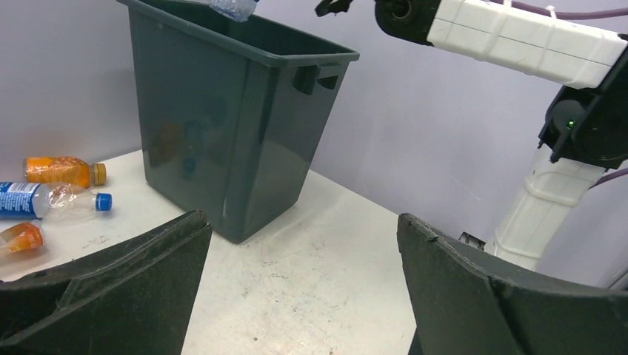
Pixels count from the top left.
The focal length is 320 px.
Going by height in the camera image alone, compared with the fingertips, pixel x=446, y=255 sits lower.
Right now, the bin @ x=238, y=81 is 31.5 cm from the gripper tips.
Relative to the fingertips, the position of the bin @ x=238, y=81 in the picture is higher.
